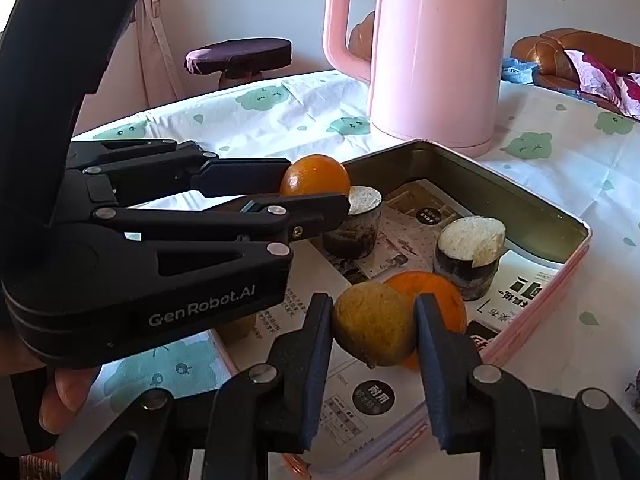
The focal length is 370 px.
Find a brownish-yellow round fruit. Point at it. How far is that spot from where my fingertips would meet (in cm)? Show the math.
Where the fingertips would meet: at (373, 310), depth ≈ 12.9 cm
Brownish-yellow round fruit: at (373, 324), depth ≈ 10.4 cm
Forward = object depth − fingertip depth = 10.4 − 12.9 = -2.5 cm
Right of the fingertips ≈ 0.0 cm
Down from the fingertips ≈ -0.3 cm
Total distance = √(forward² + right² + down²) = √((-2.5)² + 0.0² + (-0.3)²) = 2.5 cm
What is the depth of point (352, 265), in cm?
22.0
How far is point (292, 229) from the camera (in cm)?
13.6
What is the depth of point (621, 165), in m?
0.32
